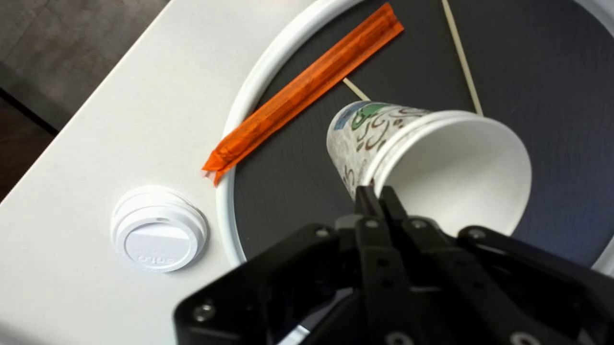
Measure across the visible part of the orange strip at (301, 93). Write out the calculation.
Physical size ≈ 2.5 cm
Endpoints: (291, 81), (310, 104)
Size in pixels = √((310 - 291)² + (104 - 81)²) = 30 px
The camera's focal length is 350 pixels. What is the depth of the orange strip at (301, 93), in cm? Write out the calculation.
Distance from the camera = focal length × physical size / size in pixels = 350 × 2.5 / 30 = 29.2 cm
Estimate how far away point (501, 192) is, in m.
0.20
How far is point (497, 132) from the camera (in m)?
0.18
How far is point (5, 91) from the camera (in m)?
1.14
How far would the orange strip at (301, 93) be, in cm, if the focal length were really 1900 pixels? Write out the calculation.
Distance from the camera = focal length × physical size / size in pixels = 1900 × 2.5 / 30 = 158.3 cm
